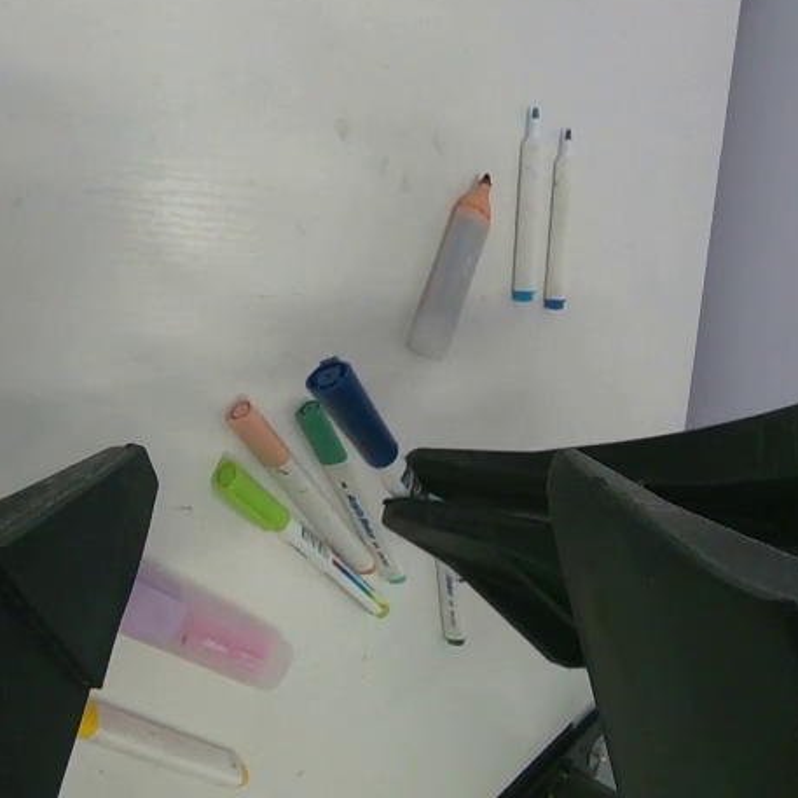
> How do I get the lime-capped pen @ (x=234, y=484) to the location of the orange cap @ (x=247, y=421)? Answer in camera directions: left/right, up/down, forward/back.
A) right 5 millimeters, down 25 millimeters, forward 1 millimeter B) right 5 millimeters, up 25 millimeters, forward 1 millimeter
B) right 5 millimeters, up 25 millimeters, forward 1 millimeter
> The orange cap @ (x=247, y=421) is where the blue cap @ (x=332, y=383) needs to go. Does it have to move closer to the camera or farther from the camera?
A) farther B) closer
A) farther
